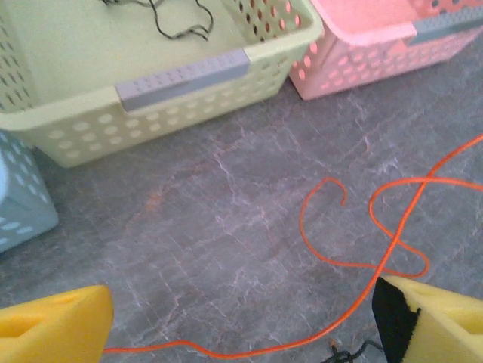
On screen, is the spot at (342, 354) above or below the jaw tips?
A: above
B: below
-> B
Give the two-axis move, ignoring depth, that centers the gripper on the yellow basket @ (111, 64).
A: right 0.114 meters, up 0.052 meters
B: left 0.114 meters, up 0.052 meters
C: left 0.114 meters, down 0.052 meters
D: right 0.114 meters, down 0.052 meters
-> B
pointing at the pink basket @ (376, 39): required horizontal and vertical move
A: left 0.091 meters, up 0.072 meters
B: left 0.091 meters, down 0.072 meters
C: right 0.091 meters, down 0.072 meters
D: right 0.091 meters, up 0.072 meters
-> D
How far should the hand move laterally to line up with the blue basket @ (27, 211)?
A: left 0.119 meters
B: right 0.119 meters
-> A
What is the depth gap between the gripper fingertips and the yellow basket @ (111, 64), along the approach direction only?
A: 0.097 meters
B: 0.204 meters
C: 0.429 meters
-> B
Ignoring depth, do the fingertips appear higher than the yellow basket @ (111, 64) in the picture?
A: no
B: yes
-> A
